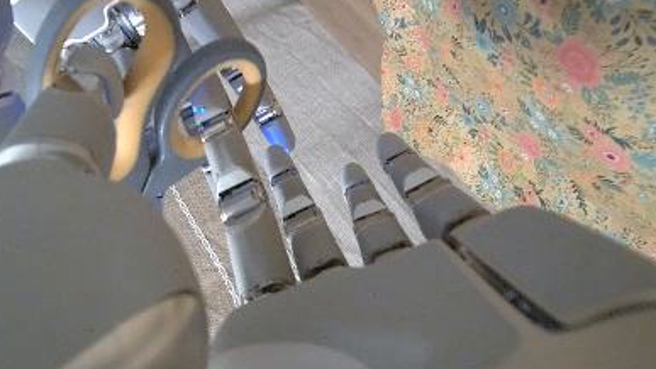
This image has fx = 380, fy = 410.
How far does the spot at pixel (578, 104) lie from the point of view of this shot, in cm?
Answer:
Estimated at 21.0 cm.
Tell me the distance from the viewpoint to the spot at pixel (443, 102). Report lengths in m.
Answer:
Approximately 0.385 m.
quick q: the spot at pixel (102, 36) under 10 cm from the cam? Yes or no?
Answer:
No.
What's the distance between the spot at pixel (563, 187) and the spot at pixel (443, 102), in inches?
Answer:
About 5.1 in apart.
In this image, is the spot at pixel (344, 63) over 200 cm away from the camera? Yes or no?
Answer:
No.
